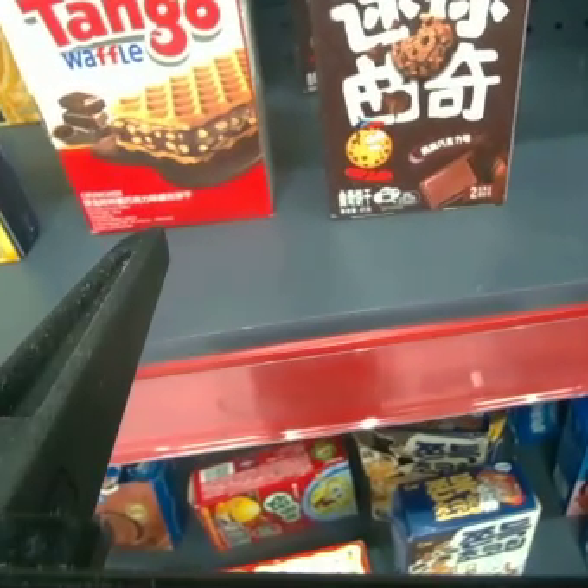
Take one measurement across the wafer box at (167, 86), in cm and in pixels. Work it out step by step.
Real size ≈ 10.2 cm
Opposite edges: (34, 100), (258, 78)
Size in pixels = √((258 − 34)² + (100 − 78)²) = 225 px
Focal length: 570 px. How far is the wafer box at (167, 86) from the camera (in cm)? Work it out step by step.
Distance from the camera = focal length × real size / size in pixels = 570 × 10.2 / 225 = 25.8 cm
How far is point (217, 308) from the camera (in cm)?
24.8
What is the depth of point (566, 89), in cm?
40.2
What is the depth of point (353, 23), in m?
0.23
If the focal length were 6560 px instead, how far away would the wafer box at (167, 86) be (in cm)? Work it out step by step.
Distance from the camera = focal length × real size / size in pixels = 6560 × 10.2 / 225 = 297.4 cm
